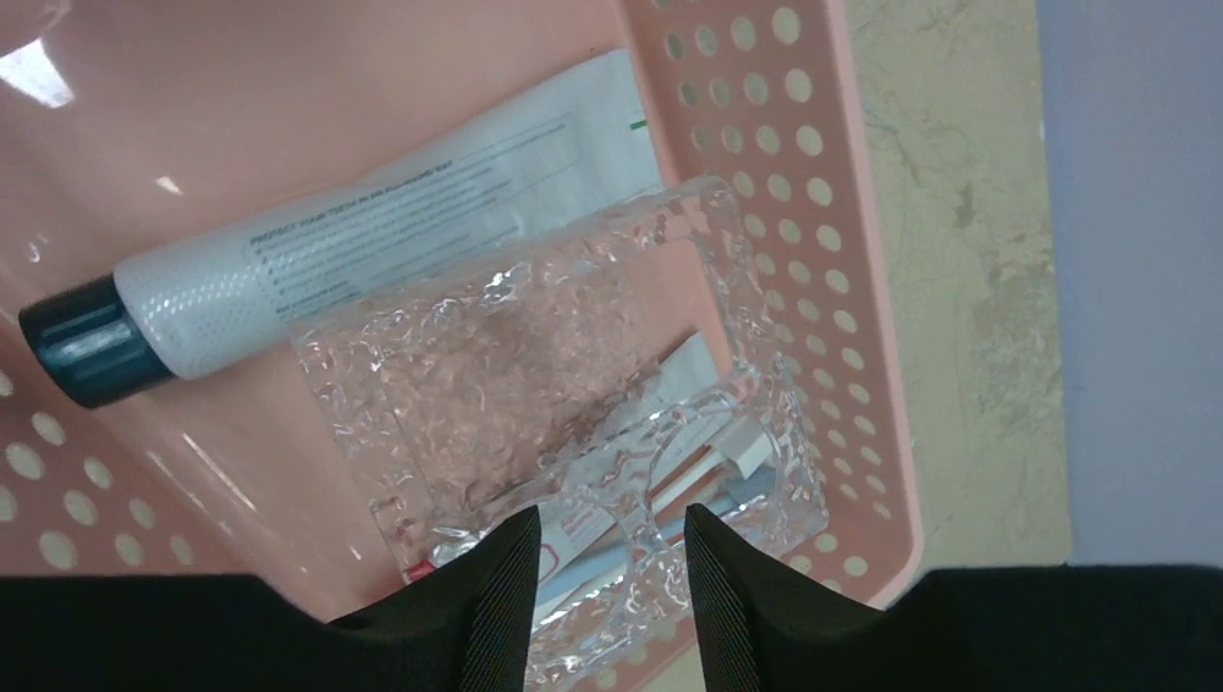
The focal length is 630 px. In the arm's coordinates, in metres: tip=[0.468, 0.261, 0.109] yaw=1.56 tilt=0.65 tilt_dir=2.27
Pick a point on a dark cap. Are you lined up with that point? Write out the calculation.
Dark cap: pixel (95, 353)
Where the gripper would land if lowered straight down: (484, 385)
Offset right in the image ≈ -0.096 m
Offset up in the image ≈ 0.037 m
Image right, in the arm's axes = (cos(yaw), sin(yaw)) = (cos(1.56), sin(1.56)) = (0.011, 1.000)
Image up, in the arm's axes = (-sin(yaw), cos(yaw)) = (-1.000, 0.011)
Move = offset right × image right + offset up × image up = -0.096 × (0.011, 1.000) + 0.037 × (-1.000, 0.011) = (-0.038, -0.096) m
Target = tip + move = (0.468, 0.261) + (-0.038, -0.096) = (0.430, 0.165) m
Length of the move = √((-0.038)² + (-0.096)²) = 0.103 m
Lined up (within 0.02 m)? 0.103 ≥ 0.02, so no
